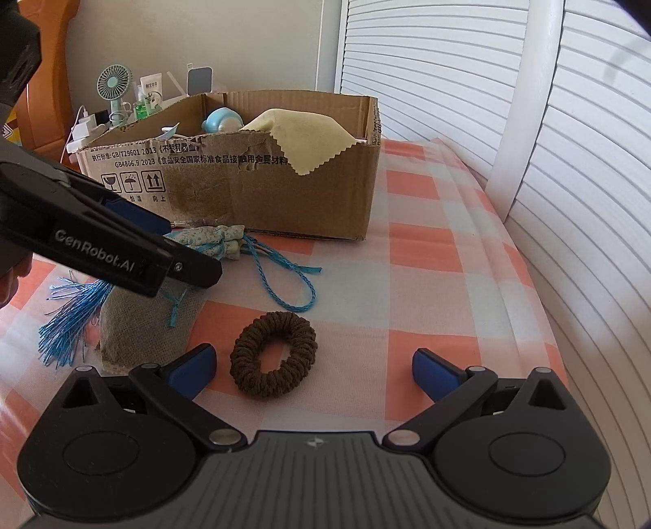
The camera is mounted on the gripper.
Is the surface at x=352, y=295 further away from the camera than the surface at x=134, y=390? Yes or no? Answer: Yes.
What's the range from the camera to the surface at x=469, y=230? Use a full sentence. Answer: The distance from the camera to the surface at x=469, y=230 is 24.5 cm.
Work out how far the surface at x=394, y=396 is from the camera's viewpoint. Use a full sentence. Answer: Seen from the camera, the surface at x=394, y=396 lies at a depth of 13.6 cm.
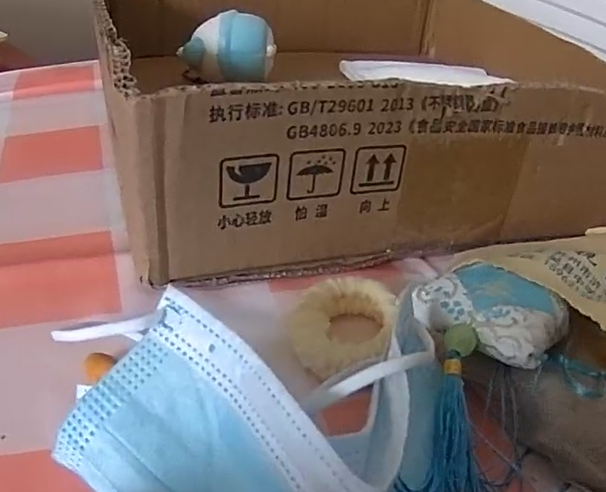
Is the surface at x=229, y=358 further away from the camera than the surface at x=21, y=110? Yes or no? Answer: No.
What's the range from the camera to the surface at x=3, y=355? Use a full sentence. Answer: The distance from the camera to the surface at x=3, y=355 is 19.5 cm.
Work out how far the surface at x=90, y=198 is from the camera's viewpoint. Use a full sentence. Answer: Seen from the camera, the surface at x=90, y=198 lies at a depth of 28.0 cm.
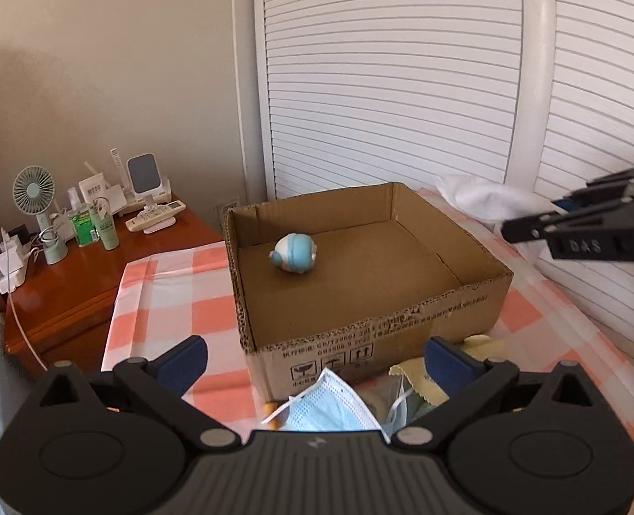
Is the surface at x=396, y=280 further away from the camera than the surface at x=341, y=32? Yes or no? Answer: No.
What's the range from the camera to the surface at x=330, y=213? Use a full sentence. Answer: The distance from the camera to the surface at x=330, y=213 is 46.5 cm.
Work out how far the surface at x=121, y=8 is from the camera's viewpoint. Use a full sentence. Answer: Seen from the camera, the surface at x=121, y=8 lies at a depth of 55.4 cm.
